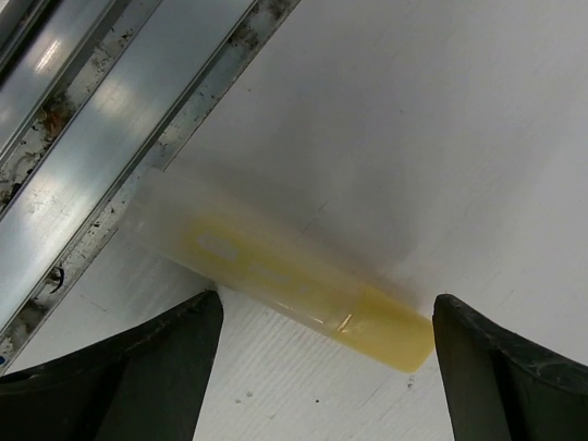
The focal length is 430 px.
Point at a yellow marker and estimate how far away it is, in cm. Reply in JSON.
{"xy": [231, 246], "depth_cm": 12.9}
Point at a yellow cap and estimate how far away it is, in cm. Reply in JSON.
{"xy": [383, 330], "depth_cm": 15.2}
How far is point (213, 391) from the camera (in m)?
0.166
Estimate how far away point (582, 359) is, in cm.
21.4
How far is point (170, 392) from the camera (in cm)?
10.8
